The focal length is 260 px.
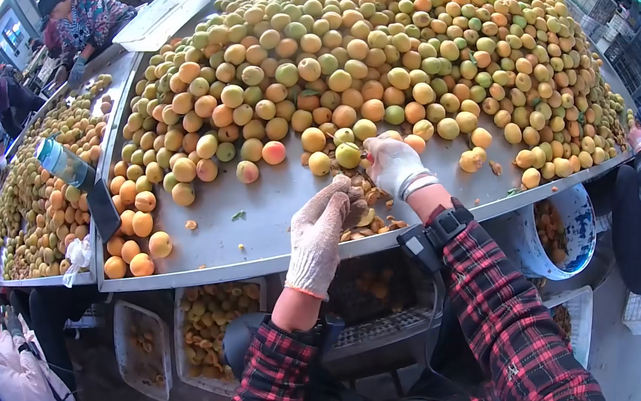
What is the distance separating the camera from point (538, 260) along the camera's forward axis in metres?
0.459

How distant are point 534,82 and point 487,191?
0.345 m

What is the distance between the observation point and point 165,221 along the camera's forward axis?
500 mm

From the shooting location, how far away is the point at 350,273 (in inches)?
31.11

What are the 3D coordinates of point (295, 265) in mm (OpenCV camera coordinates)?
(-30, 76, 294)

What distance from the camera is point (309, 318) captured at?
29.3 cm

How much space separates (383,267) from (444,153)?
44.2 centimetres

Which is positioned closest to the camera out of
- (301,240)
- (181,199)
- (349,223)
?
(301,240)

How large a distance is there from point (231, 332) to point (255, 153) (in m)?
0.327

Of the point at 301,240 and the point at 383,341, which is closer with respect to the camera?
the point at 301,240

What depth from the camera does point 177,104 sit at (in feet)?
1.565

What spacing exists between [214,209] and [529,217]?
2.401ft

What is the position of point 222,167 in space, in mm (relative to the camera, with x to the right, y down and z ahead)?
(-214, -71, 527)

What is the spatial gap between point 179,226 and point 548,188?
795 millimetres

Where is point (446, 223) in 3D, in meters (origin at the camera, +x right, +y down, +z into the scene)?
(0.161, 0.031, 0.304)

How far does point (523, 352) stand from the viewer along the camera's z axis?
16.2cm

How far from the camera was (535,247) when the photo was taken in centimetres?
46.3

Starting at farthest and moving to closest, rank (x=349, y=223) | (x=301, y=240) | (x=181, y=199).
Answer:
(x=181, y=199)
(x=349, y=223)
(x=301, y=240)

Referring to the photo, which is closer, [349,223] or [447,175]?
[349,223]

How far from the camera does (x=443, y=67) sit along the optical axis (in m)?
0.497

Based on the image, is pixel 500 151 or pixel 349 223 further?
pixel 500 151

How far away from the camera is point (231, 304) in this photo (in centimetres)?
75.1

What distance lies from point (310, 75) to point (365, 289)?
63.6cm
